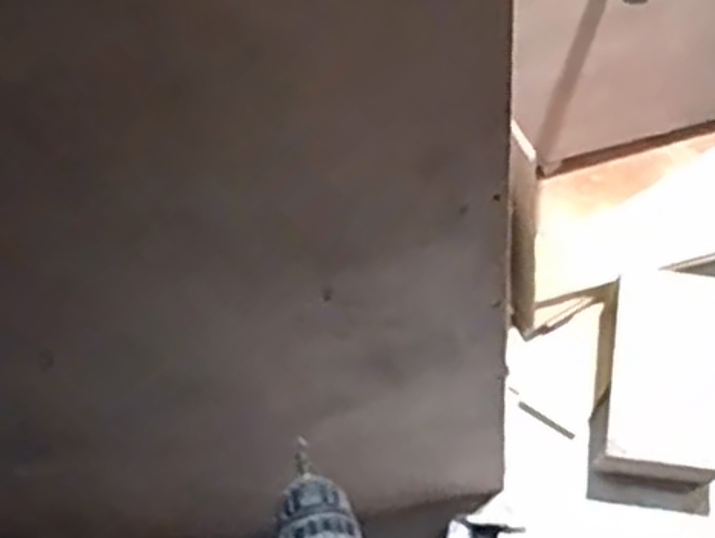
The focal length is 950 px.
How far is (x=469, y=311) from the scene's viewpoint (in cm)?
82.7

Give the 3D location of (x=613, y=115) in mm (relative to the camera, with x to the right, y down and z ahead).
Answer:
(430, -258, 1548)

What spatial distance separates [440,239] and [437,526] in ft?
3.046

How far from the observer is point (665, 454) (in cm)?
145.0

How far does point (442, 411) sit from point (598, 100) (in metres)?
0.674

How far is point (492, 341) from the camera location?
35.81 inches

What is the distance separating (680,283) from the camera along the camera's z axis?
161.8 cm

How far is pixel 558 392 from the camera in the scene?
65.25 inches

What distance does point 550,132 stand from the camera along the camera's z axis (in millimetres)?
1540

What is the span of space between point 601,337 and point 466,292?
2.780ft

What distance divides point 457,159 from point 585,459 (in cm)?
114.3

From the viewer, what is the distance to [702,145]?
5.641ft

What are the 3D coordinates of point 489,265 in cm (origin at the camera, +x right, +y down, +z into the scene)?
(10.6, -0.3, 75.2)

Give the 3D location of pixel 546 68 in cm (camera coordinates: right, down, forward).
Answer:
(28.2, -30.0, 138.8)

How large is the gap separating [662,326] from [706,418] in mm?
171

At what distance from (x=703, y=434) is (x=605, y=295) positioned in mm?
283

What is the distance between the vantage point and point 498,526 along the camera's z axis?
1.509 meters

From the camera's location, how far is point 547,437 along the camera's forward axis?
1.614 metres
